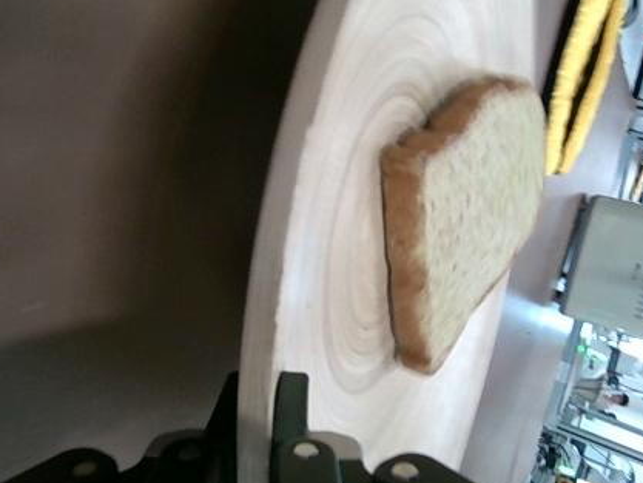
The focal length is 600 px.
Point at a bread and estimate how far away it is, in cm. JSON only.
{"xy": [461, 178], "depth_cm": 24.7}
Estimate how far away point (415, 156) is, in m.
0.219
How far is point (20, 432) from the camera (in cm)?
14.7
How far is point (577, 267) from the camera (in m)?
1.179
